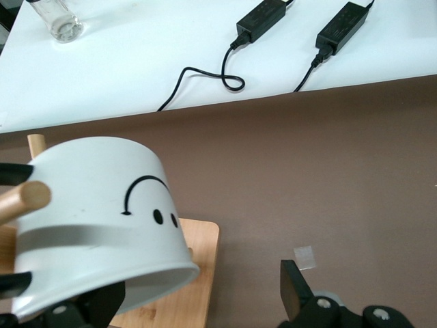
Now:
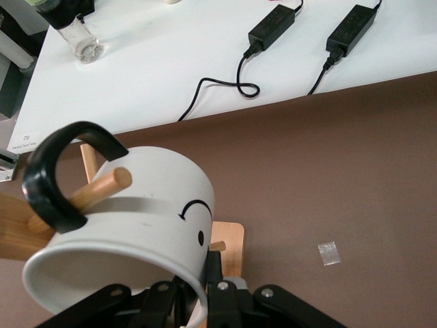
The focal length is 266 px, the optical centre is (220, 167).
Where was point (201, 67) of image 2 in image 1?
[185, 55]
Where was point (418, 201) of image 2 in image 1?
[397, 208]
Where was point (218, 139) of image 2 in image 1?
[198, 133]
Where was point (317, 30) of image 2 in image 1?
[308, 25]
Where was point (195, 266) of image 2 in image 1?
moved
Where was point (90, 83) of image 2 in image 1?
[66, 65]
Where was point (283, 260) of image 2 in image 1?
[257, 263]
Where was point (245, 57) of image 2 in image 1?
[232, 48]
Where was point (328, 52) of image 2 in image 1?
[318, 49]
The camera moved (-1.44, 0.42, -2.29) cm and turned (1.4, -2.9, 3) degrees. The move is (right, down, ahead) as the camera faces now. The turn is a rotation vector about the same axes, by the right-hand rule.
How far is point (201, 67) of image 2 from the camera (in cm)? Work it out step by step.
Same point in image 1: (185, 55)
Lens distortion: small
With the camera's turn undone = (185, 55) rotated by (-1.4, 2.9, -3) degrees = (193, 65)
Parallax in x = 193 - 201 = -8 px, too small to triangulate
Estimated depth: about 59.9 cm
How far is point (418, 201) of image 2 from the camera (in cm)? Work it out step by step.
Same point in image 1: (397, 208)
Lens distortion: small
With the camera's turn undone = (397, 208) rotated by (-1.4, 2.9, -3) degrees = (420, 206)
Parallax in y = 206 - 201 = 5 px, too small to triangulate
Estimated depth: about 38.0 cm
